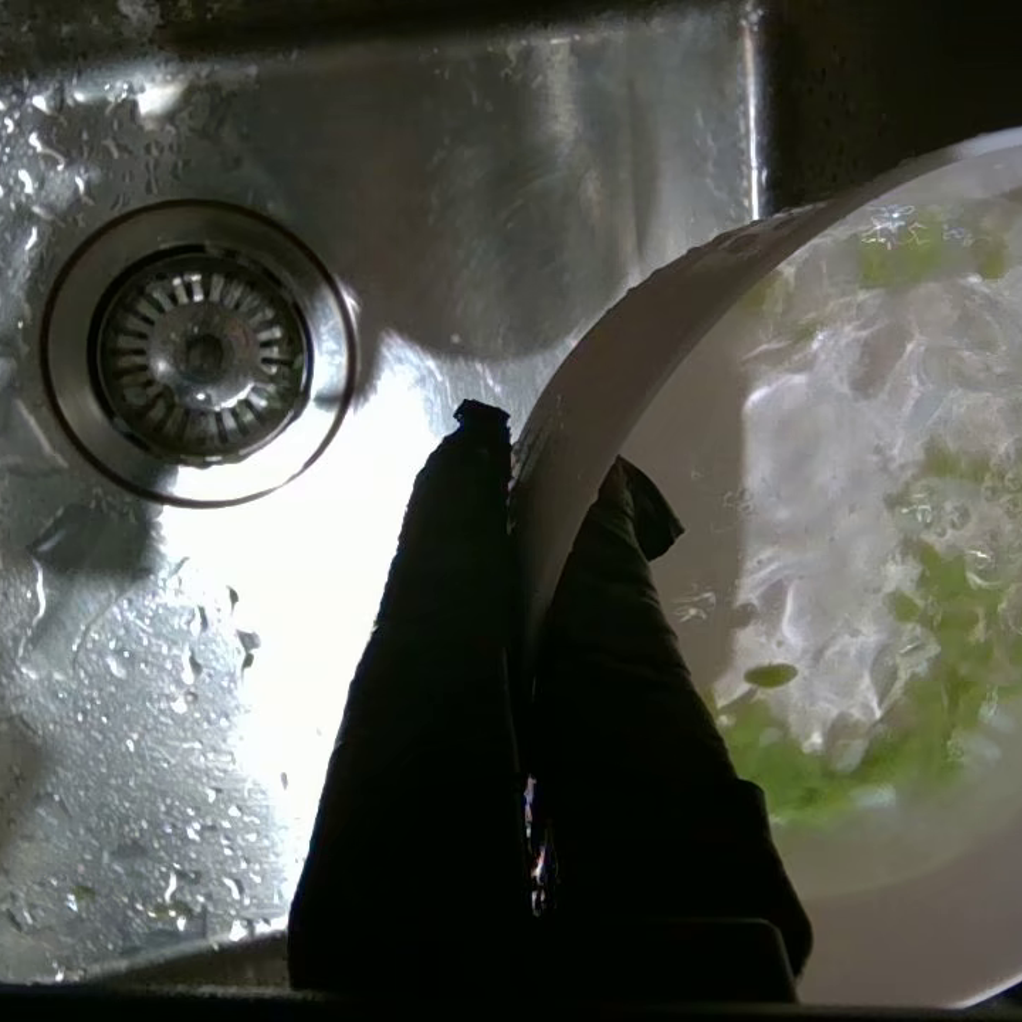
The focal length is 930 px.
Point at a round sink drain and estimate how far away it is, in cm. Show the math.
Pixel: (195, 331)
Edge pixels: (44, 354), (351, 354)
Apparent size = 351 − 44 = 307 px
True size ≈ 12.0 cm
Distance from the camera = focal length × true size / apparent size = 930 × 12.0 / 307 = 36.4 cm
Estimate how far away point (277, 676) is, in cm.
41.6
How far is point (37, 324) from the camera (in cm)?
35.2
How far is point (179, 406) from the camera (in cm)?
37.7
